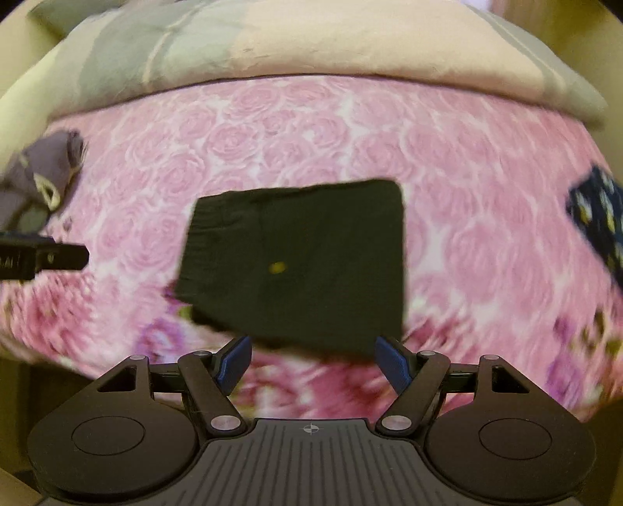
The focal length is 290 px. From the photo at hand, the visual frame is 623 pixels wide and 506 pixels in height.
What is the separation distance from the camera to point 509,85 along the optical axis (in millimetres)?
542

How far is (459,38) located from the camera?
556mm

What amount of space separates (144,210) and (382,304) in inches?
17.65

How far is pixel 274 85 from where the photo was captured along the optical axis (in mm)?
614

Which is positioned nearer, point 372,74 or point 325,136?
point 325,136

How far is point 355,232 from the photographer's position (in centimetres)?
36.6

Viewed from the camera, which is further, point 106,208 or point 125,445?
point 106,208

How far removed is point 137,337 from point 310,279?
0.930 feet

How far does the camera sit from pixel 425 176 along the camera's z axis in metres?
0.477

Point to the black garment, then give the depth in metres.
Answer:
(304, 269), 0.343 metres

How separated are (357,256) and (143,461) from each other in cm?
33.1

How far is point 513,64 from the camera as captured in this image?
50.9cm

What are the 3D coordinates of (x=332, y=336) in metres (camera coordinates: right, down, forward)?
(0.023, 0.075, 0.322)

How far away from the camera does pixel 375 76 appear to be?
0.610m

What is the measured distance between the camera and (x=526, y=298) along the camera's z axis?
376mm

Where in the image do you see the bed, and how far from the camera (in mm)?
(467, 218), 438 mm

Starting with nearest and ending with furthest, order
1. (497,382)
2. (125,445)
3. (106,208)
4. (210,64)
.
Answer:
1. (125,445)
2. (497,382)
3. (106,208)
4. (210,64)

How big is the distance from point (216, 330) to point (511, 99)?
36.90 inches

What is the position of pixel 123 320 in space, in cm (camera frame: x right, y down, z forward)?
(-30.1, 8.2, 39.1)
